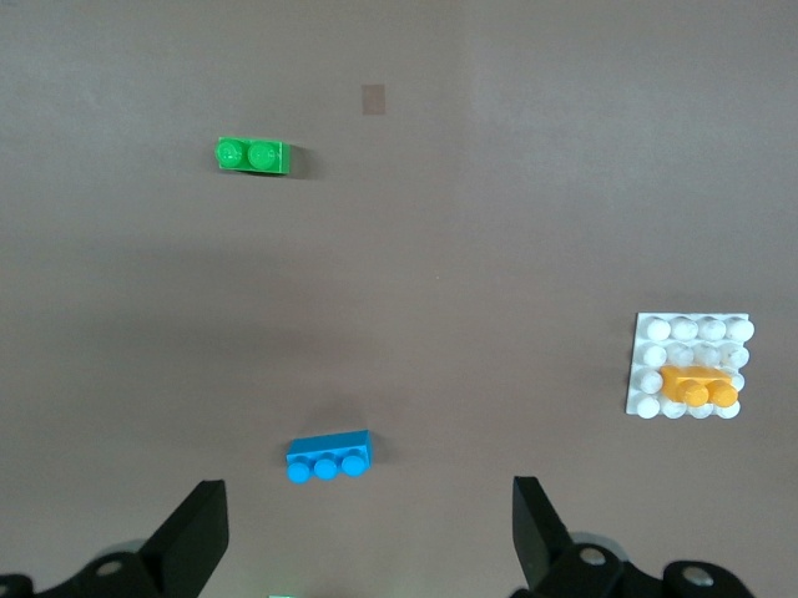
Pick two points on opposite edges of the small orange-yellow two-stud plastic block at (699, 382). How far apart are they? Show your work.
Real span ≈ 4.6 cm
Edge pixels: (698, 406), (700, 367)
Apparent span = √((700 - 698)² + (406 - 367)²) = 39 px
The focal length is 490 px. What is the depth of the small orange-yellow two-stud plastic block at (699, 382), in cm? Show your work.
Distance from the camera = focal length × real span / apparent span = 490 × 4.6 / 39 = 57.8 cm
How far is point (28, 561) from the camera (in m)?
0.651
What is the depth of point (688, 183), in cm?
51.6
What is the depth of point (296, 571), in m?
0.654
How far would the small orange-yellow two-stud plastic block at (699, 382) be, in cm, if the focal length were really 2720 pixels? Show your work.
Distance from the camera = focal length × real span / apparent span = 2720 × 4.6 / 39 = 320.8 cm
